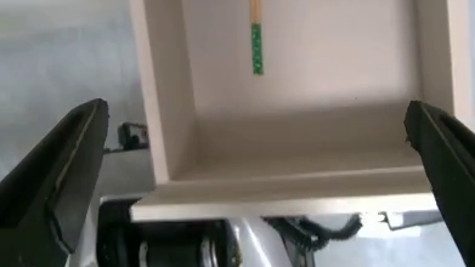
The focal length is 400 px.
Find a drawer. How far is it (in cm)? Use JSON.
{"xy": [278, 143], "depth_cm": 57.6}
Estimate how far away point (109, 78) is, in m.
0.97
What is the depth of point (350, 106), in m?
0.54
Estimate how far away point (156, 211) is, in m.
0.44
